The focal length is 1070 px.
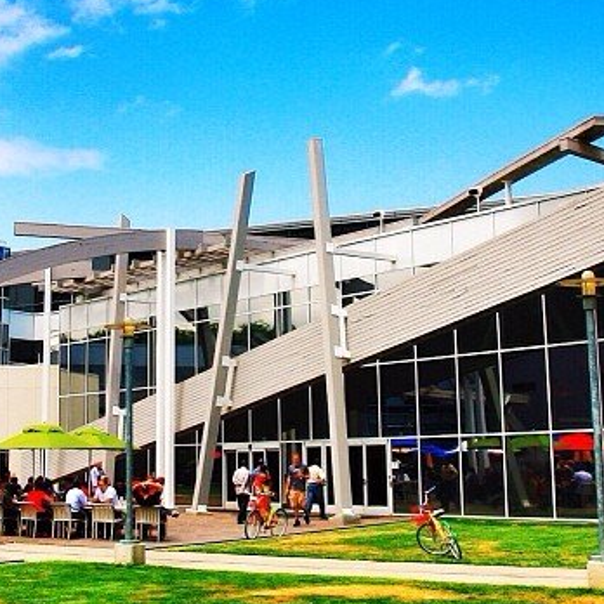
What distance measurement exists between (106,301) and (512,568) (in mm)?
26542

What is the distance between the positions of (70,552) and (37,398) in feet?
87.4

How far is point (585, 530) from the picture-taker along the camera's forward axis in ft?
78.3

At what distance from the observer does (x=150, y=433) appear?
35.9m

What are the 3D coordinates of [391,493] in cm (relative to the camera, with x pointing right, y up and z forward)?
(255, -548, 3111)

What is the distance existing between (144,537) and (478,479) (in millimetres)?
9761

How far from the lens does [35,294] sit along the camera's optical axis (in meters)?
56.5

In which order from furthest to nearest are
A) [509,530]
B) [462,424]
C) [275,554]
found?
[462,424] > [509,530] > [275,554]

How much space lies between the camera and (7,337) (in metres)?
55.6

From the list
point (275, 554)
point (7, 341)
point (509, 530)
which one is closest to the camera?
point (275, 554)

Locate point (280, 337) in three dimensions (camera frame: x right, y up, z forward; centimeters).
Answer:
(-65, -105, 3194)

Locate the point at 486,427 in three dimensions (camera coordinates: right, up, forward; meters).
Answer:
(4.89, -3.32, 28.71)

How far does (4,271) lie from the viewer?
34.9 m

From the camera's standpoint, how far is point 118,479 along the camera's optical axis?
3858 cm

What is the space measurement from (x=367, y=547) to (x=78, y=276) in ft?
80.6

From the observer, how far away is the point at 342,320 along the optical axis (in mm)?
29354

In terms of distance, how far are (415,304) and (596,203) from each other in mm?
5777

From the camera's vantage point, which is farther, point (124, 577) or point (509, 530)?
point (509, 530)

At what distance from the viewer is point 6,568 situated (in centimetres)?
1718

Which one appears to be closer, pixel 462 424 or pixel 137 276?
pixel 462 424

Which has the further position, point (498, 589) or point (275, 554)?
point (275, 554)

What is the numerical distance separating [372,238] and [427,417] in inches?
241

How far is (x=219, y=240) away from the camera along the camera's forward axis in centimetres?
3766
